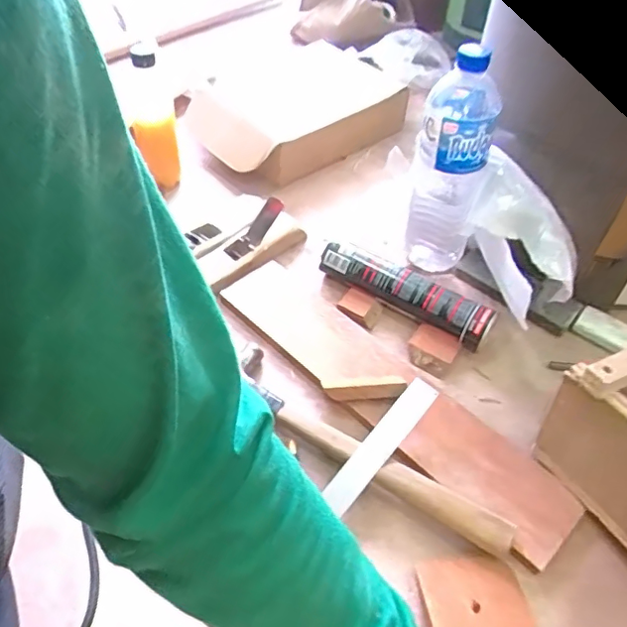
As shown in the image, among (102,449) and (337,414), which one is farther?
(337,414)

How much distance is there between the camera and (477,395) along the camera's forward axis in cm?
56.3

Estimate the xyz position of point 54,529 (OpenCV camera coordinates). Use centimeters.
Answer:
(-22.8, 19.0, 48.8)

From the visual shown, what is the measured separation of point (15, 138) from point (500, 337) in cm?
54.4

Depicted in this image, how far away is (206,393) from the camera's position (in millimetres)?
272

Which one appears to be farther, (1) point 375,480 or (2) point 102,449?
(1) point 375,480

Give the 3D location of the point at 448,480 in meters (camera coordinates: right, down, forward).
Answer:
(0.121, 0.150, 0.499)

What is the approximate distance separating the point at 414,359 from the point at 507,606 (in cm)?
24.4

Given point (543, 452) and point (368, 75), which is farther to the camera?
point (368, 75)

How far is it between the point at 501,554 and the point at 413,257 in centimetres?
35.5

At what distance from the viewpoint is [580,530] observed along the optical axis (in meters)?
0.49

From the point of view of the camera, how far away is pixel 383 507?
50.0 centimetres

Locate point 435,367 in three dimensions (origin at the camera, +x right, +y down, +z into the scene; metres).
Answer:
(0.129, 0.057, 0.591)

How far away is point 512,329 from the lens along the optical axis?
62.2 centimetres

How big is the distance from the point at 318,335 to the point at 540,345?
0.25 meters

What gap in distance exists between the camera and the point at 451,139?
1.782 ft

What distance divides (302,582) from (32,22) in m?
0.27

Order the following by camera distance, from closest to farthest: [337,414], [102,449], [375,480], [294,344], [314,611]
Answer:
[102,449] → [314,611] → [375,480] → [337,414] → [294,344]

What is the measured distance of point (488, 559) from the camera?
1.508 feet

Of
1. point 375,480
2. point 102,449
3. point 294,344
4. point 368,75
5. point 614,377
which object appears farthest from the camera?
point 368,75

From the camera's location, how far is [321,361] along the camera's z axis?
58.9 centimetres

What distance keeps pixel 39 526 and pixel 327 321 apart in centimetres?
34.1

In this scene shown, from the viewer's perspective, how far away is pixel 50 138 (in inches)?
6.65
